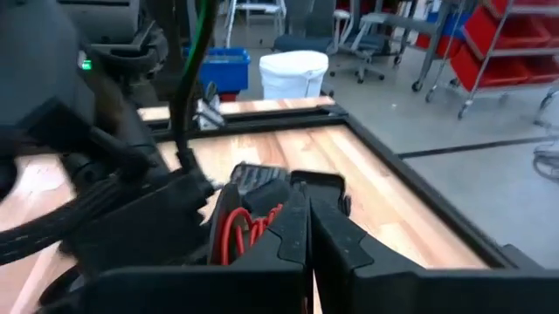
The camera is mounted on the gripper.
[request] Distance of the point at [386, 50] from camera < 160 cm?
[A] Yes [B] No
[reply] [B] No
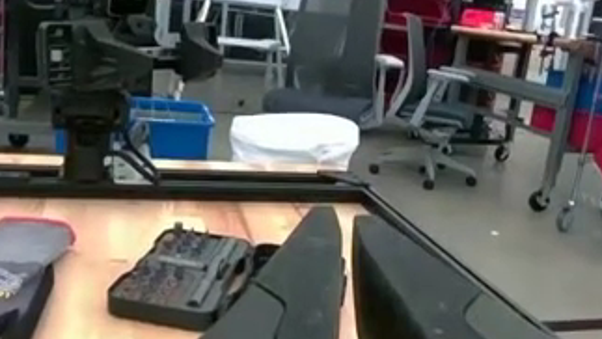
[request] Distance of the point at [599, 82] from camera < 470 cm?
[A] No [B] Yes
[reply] [B] Yes
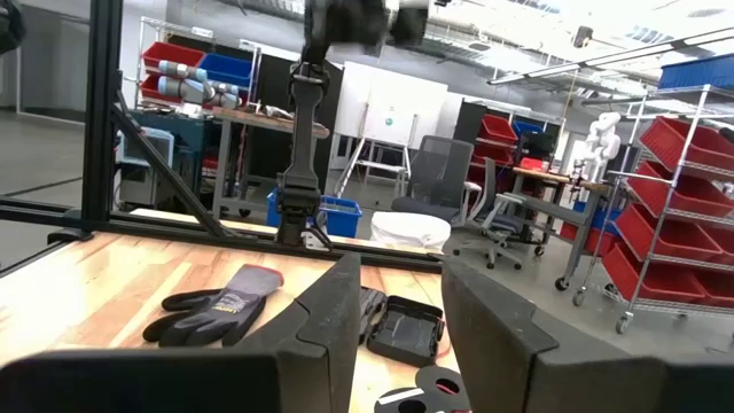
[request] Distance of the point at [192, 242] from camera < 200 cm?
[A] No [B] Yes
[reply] [B] Yes
